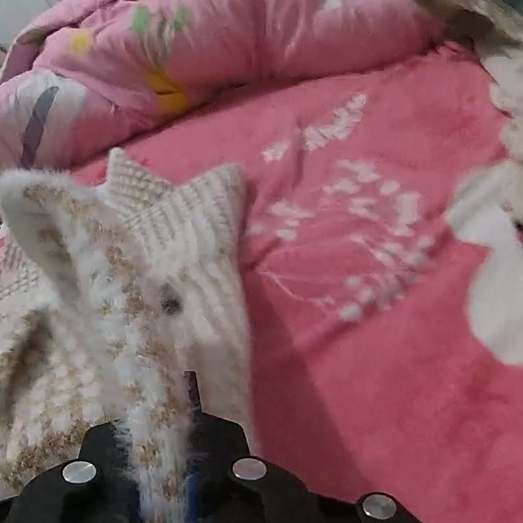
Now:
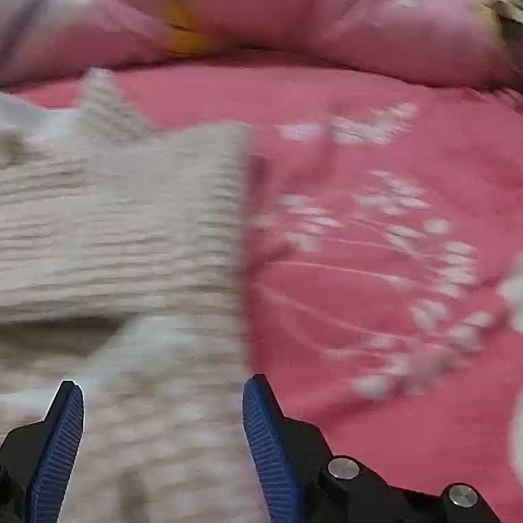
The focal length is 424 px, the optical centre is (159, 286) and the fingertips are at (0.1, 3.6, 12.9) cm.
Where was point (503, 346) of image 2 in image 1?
[451, 257]
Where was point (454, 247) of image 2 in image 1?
[404, 198]
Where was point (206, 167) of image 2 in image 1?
[208, 203]
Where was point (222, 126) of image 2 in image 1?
[219, 166]
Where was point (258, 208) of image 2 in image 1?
[252, 220]
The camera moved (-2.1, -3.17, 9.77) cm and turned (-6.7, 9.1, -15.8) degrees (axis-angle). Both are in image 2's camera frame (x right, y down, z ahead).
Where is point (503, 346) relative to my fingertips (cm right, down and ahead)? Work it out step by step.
Match in image 1: (451, 257)
Lens distortion: too large to triangulate
Estimated depth ~ 16.7 cm
Right of the camera ~ 18.1 cm
Down from the camera ~ 3.2 cm
From the fingertips = (right, down, depth) - fingertips = (18.1, 3.2, 16.7) - (0.1, 3.6, 12.9) = (18.0, -0.4, 3.8) cm
Is that point where the fingertips would close? no
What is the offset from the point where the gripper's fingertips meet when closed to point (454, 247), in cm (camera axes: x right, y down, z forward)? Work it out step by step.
Match in image 1: (404, 198)
Lens distortion: too large to triangulate
Estimated depth ~ 22.2 cm
Right of the camera ~ 18.8 cm
Down from the camera ~ -2.5 cm
From the fingertips = (right, down, depth) - fingertips = (18.8, -2.5, 22.2) - (0.1, 3.6, 12.9) = (18.7, -6.1, 9.3) cm
Is that point where the fingertips would close? no
